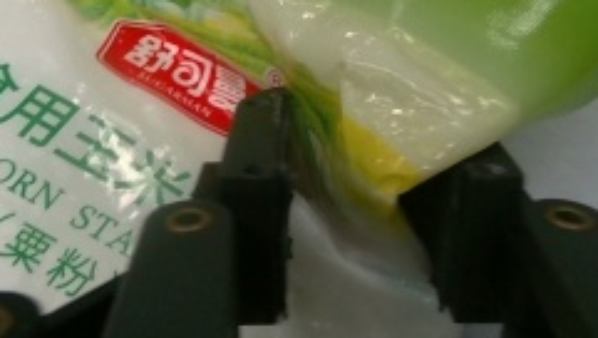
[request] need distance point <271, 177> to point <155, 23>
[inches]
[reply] 1.8
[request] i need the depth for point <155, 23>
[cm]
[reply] 9.8
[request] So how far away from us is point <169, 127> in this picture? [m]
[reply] 0.093
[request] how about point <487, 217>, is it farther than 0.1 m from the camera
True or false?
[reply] false
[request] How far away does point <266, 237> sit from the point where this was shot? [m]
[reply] 0.072
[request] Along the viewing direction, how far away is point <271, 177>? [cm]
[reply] 7.0
